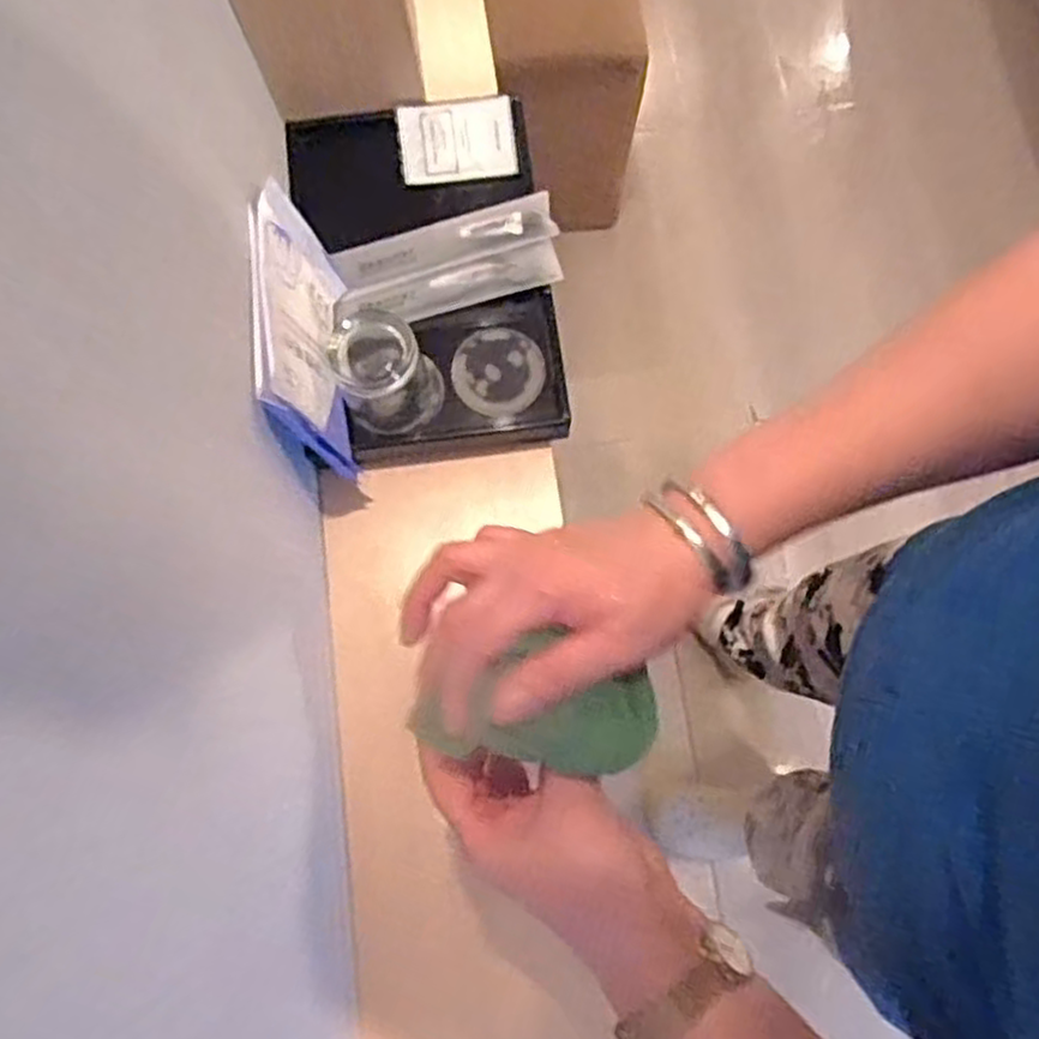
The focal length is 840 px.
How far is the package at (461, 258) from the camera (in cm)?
71.3
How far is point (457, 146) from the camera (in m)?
0.73
